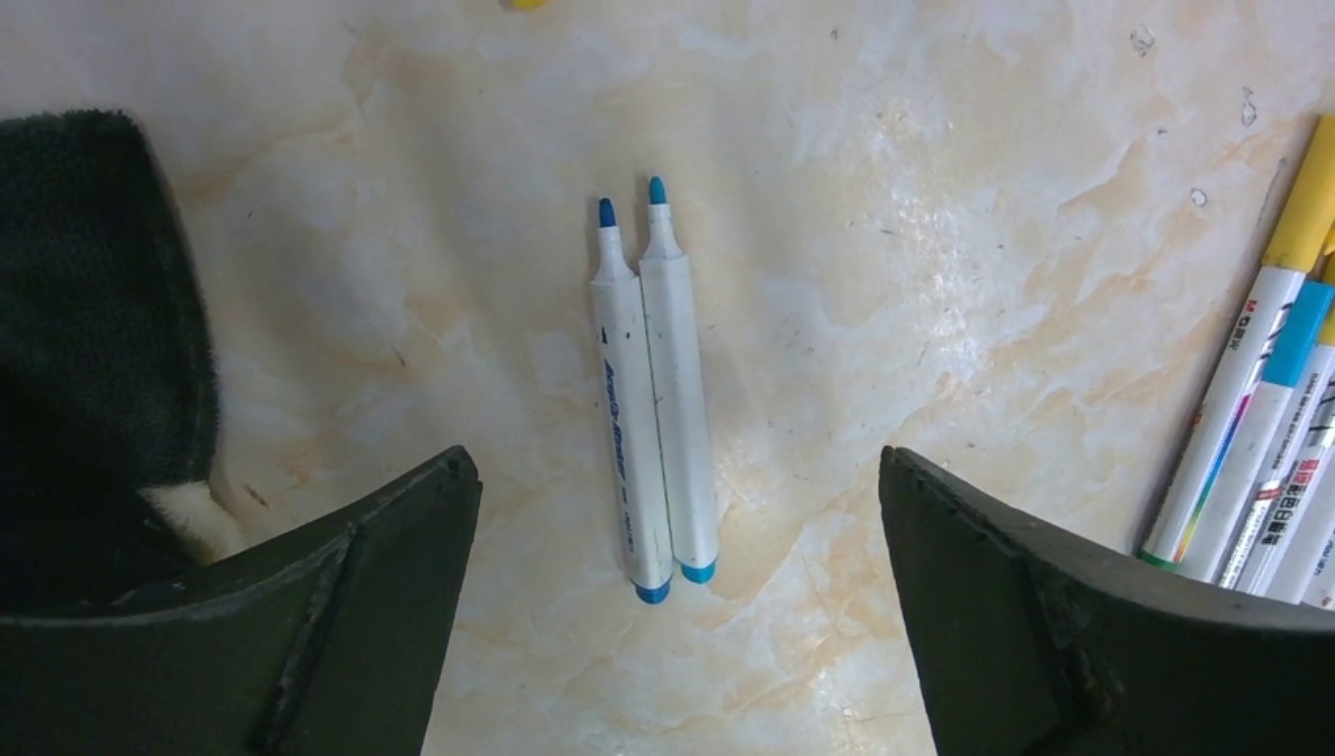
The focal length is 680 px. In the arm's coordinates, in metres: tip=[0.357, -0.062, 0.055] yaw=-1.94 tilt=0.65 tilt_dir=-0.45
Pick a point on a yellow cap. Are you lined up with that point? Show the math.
Yellow cap: at (1282, 259)
Going straight down, the gripper lands at: (670, 422)
Offset right in the picture ≈ 0.172 m
Offset up in the picture ≈ 0.043 m
Picture right, in the arm's axes = (cos(yaw), sin(yaw)) = (cos(-1.94), sin(-1.94)) = (-0.361, -0.933)
Picture up, in the arm's axes = (-sin(yaw), cos(yaw)) = (0.933, -0.361)
Move = offset right · picture right + offset up · picture up = 0.172 · (-0.361, -0.933) + 0.043 · (0.933, -0.361) = (-0.022, -0.176) m
Target = tip + move = (0.357, -0.062) + (-0.022, -0.176) = (0.335, -0.238) m
Length of the move = √((-0.022)² + (-0.176)²) = 0.177 m
Lined up (within 0.02 m)? 0.177 ≥ 0.02, so no
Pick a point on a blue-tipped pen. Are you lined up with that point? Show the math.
Blue-tipped pen: at (605, 203)
Going straight down, the gripper lands at: (670, 422)
Offset right in the picture ≈ -0.016 m
Offset up in the picture ≈ 0.056 m
Picture right, in the arm's axes = (cos(yaw), sin(yaw)) = (cos(-1.94), sin(-1.94)) = (-0.361, -0.933)
Picture up, in the arm's axes = (-sin(yaw), cos(yaw)) = (0.933, -0.361)
Move = offset right · picture right + offset up · picture up = -0.016 · (-0.361, -0.933) + 0.056 · (0.933, -0.361) = (0.058, -0.005) m
Target = tip + move = (0.357, -0.062) + (0.058, -0.005) = (0.415, -0.067) m
Length of the move = √(0.058² + (-0.005)²) = 0.058 m
Lined up (within 0.02 m)? 0.058 ≥ 0.02, so no
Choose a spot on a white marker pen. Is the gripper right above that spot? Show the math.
White marker pen: at (665, 266)
Going straight down, the gripper lands at: (670, 422)
Offset right in the picture ≈ -0.002 m
Offset up in the picture ≈ 0.041 m
Picture right, in the arm's axes = (cos(yaw), sin(yaw)) = (cos(-1.94), sin(-1.94)) = (-0.361, -0.933)
Picture up, in the arm's axes = (-sin(yaw), cos(yaw)) = (0.933, -0.361)
Move = offset right · picture right + offset up · picture up = -0.002 · (-0.361, -0.933) + 0.041 · (0.933, -0.361) = (0.039, -0.013) m
Target = tip + move = (0.357, -0.062) + (0.039, -0.013) = (0.396, -0.075) m
Length of the move = √(0.039² + (-0.013)²) = 0.041 m
Lined up (within 0.02 m)? 0.041 ≥ 0.02, so no
